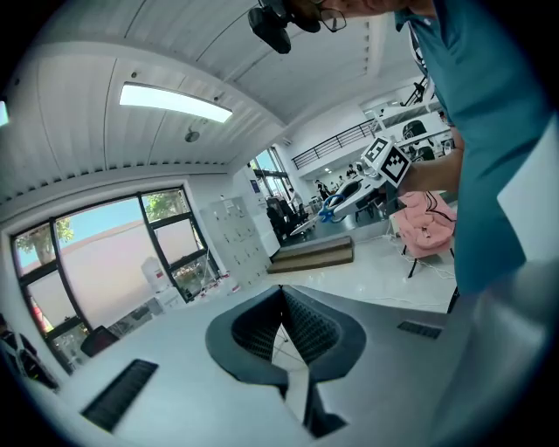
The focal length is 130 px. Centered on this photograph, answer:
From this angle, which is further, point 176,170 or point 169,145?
point 176,170

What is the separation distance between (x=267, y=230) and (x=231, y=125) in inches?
102.90

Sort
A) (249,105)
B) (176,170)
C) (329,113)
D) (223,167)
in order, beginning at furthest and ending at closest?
(329,113) → (223,167) → (176,170) → (249,105)

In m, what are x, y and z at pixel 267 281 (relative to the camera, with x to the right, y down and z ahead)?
(-0.208, 1.376, 2.742)

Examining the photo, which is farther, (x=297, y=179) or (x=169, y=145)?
(x=297, y=179)

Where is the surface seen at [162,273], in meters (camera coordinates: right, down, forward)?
(-1.740, 0.832, 1.553)

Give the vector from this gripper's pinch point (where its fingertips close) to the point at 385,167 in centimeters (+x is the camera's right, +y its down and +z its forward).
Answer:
(19.5, -15.1, 8.6)

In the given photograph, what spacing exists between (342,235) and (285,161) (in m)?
6.733

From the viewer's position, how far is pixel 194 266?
2.515 meters

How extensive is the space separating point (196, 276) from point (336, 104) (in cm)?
468.8

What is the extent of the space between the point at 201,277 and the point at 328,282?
259.2 centimetres

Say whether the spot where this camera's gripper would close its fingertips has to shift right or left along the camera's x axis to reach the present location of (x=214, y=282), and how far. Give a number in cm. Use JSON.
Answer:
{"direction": "left", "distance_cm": 128.6}

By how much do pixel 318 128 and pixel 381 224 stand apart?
25.932ft

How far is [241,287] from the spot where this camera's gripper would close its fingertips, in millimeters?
2948

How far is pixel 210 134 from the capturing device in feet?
6.939

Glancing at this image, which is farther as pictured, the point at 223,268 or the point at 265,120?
the point at 223,268

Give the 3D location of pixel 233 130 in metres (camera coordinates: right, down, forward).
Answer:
(-0.880, -1.803, 2.309)

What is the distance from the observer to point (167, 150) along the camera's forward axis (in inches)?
73.17

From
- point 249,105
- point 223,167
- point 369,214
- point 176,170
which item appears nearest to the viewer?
point 249,105

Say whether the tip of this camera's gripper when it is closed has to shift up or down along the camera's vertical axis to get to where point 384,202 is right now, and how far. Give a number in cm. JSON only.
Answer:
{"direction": "up", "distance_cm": 9.1}

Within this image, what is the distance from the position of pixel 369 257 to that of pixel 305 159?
8.025 m

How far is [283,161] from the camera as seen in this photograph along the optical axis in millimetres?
8077

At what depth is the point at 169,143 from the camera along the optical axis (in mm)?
1744

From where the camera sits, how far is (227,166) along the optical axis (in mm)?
3709

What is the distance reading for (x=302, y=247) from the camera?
3.257 m

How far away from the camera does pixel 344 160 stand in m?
7.682

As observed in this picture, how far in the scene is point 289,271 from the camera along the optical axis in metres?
2.785
